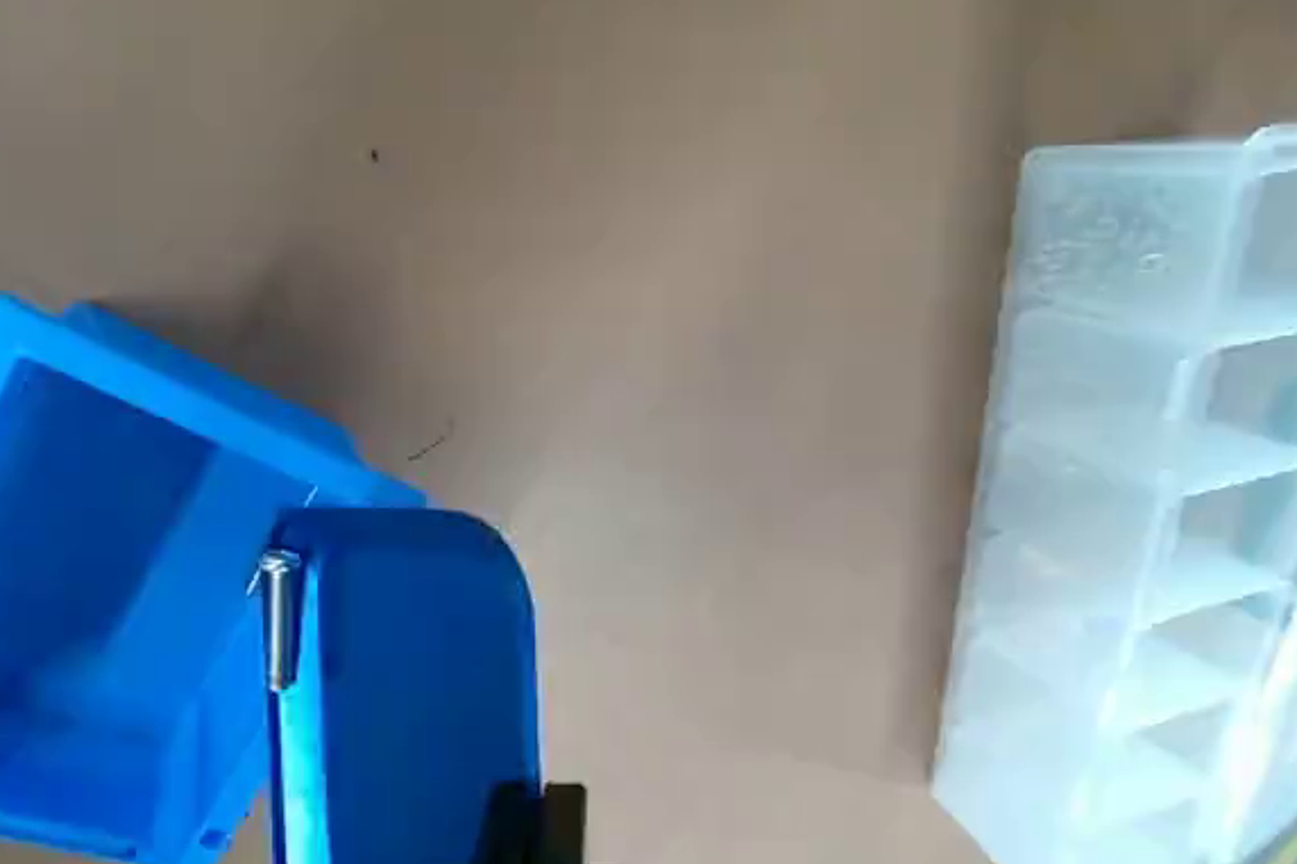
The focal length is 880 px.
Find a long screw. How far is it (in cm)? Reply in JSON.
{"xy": [277, 620], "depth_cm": 14.7}
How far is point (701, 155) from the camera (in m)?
0.314
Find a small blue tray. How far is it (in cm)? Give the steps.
Pixel: (395, 690)
Edges: (268, 718), (536, 718)
Span in the image = 536 - 268 = 268 px
Physical span ≈ 4.6 cm
Depth = focal length · physical span / span in the image = 880 · 4.6 / 268 = 15.1 cm
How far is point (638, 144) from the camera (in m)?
0.305
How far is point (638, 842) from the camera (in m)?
0.436
